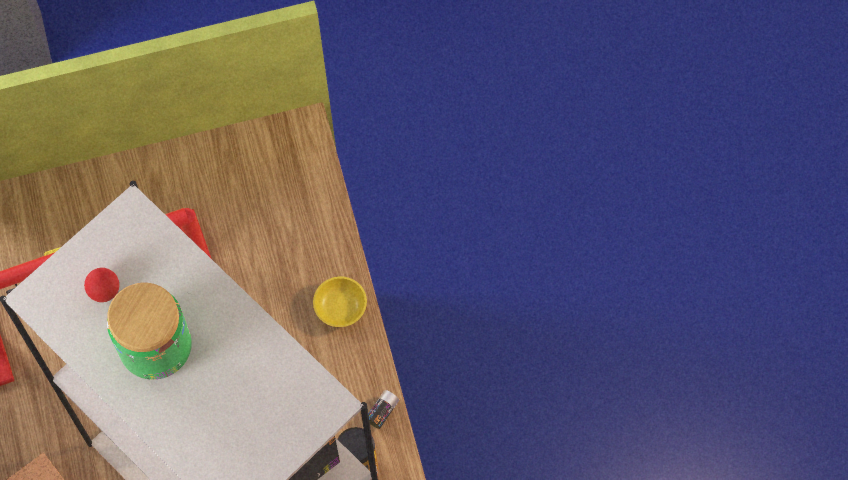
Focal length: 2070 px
Query: If you measured straight from the battery at column 382, row 408 to the bowl at column 340, row 301 with a ruler, what would you get?
Result: Roughly 0.18 m.
Query: the depth at the battery at column 382, row 408?
Result: Roughly 2.92 m.
Query: What's the camera's distance to the ball at column 101, row 284?
Result: Roughly 2.34 m.
